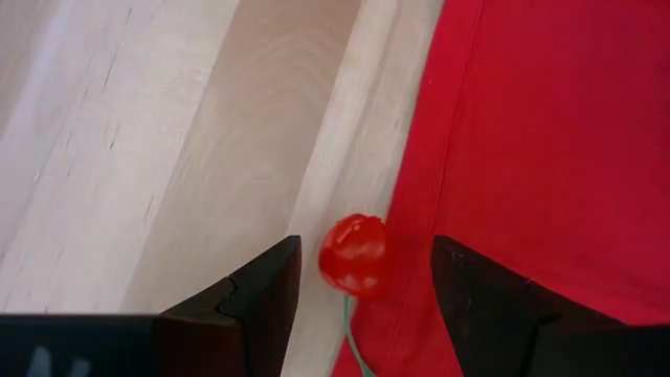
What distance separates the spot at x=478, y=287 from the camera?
~7.5 centimetres

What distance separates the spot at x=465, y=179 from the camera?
~12.2 centimetres

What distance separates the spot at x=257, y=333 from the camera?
~6.4 centimetres

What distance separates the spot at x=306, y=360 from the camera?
~11.2 centimetres

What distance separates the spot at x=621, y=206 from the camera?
~12.0 centimetres

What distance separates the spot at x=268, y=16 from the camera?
~13.3 centimetres

